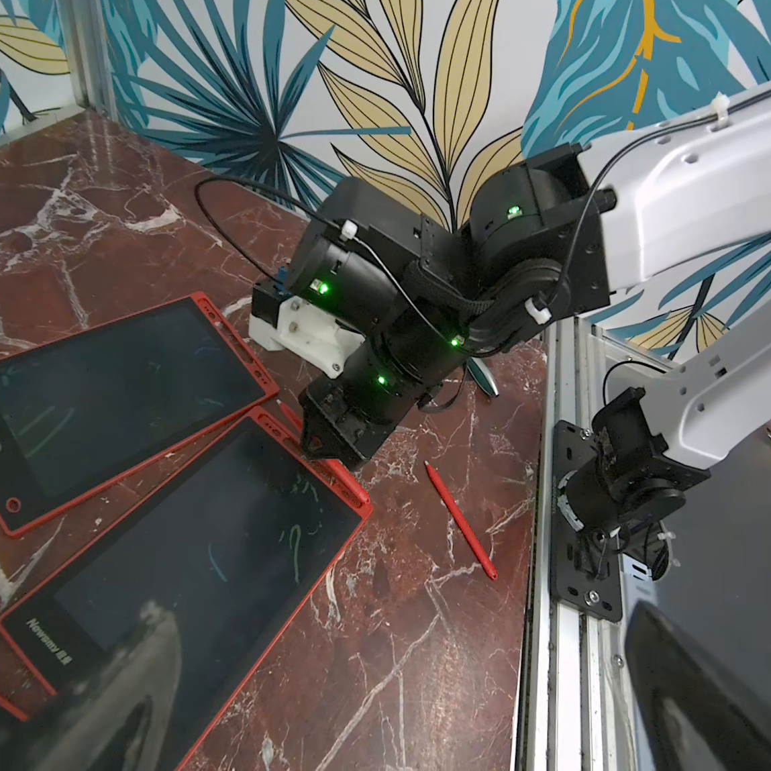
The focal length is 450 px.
* **the tablet near (74, 411) left/right from fingers (cm; use signs: + is right):** -27.0
* **the red stylus near (480, 554) fingertip range (cm):** 34.8
* **gripper advance to level with the tablet near (74, 411) (cm):** 25.5
